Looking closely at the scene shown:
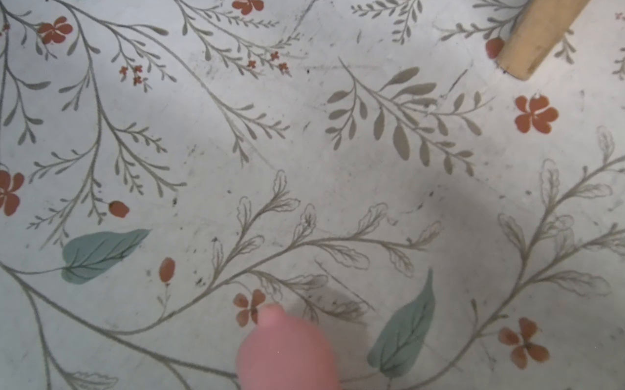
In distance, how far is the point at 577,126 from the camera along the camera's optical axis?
0.128 meters

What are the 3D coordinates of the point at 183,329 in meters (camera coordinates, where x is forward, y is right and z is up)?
(0.105, -0.043, -0.042)

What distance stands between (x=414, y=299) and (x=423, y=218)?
0.027 meters

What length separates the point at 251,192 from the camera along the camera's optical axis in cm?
12.3

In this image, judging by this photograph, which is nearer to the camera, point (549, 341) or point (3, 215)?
point (549, 341)

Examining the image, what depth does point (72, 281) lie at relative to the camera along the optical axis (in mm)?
112

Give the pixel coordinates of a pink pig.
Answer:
(290, 372)

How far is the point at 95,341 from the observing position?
0.342 feet

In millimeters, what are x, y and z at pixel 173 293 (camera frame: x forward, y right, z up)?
(110, -48, -32)

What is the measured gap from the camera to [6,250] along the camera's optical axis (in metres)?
0.118

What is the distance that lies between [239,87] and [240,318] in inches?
3.44

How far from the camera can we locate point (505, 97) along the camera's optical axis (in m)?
0.134

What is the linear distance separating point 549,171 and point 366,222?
6.8 centimetres

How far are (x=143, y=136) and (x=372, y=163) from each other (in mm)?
92

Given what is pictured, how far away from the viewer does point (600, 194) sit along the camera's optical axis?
0.118 meters

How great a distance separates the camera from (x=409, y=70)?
140 millimetres

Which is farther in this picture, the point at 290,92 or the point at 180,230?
the point at 290,92
